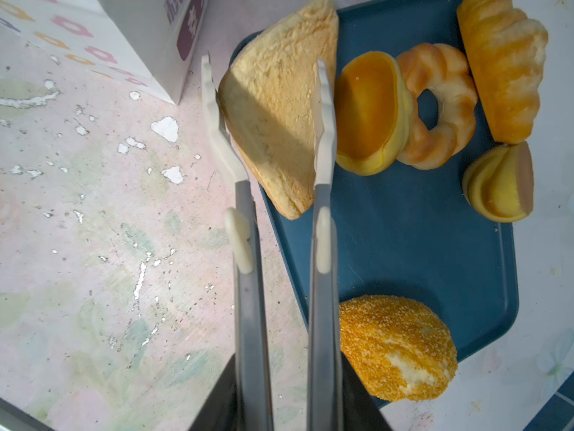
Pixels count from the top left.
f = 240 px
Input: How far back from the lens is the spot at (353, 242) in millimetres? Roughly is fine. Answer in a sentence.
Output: The distance from the camera to the spot at (353, 242) is 252 millimeters.
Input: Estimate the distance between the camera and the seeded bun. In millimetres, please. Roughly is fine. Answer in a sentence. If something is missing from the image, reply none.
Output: In this image, the depth of the seeded bun is roughly 218 millimeters.
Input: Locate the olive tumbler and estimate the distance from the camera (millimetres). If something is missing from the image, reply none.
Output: none
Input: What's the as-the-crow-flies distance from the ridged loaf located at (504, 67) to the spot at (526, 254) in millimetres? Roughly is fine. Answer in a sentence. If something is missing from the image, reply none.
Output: The 3D distance between the ridged loaf located at (504, 67) and the spot at (526, 254) comes to 238 millimeters.
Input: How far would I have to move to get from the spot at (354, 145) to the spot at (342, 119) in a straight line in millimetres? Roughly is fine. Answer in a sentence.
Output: The distance of the spot at (354, 145) from the spot at (342, 119) is about 25 millimeters.
